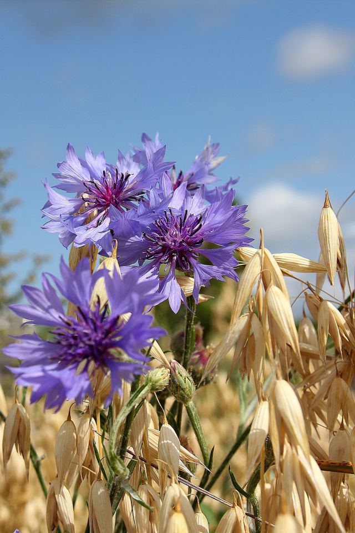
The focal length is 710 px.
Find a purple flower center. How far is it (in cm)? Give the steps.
Position in the image: (87, 338)
Endpoints: (54, 356), (120, 326)
Size in pixels = sqrt((120 - 54)**2 + (356 - 326)**2) = 72 px
Real size ~ 1.6 cm
Depth = focal length * real size / size in pixels = 710 * 1.6 / 72 = 15.8 cm
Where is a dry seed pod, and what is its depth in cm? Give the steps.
Position in the image: (329, 238)
Endpoints: (325, 190), (332, 283)
Size in pixels = sqrt((332 - 325)**2 + (283 - 190)**2) = 93 px
Real size ~ 2.7 cm
Depth = focal length * real size / size in pixels = 710 * 2.7 / 93 = 20.6 cm
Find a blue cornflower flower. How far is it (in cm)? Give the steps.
Position in the image: (83, 334)
Endpoints: (18, 382), (155, 283)
Size in pixels = sqrt((155 - 18)**2 + (382 - 283)**2) = 169 px
Real size ~ 3.8 cm
Depth = focal length * real size / size in pixels = 710 * 3.8 / 169 = 16.0 cm
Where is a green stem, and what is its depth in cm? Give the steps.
Position in the image: (227, 459)
Endpoints: (199, 501), (250, 423)
Size in pixels = sqrt((250 - 199)**2 + (501 - 423)**2) = 93 px
Real size ~ 2.9 cm
Depth = focal length * real size / size in pixels = 710 * 2.9 / 93 = 22.1 cm
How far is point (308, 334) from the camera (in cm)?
24.0
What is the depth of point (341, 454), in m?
0.195
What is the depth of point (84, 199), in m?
0.221
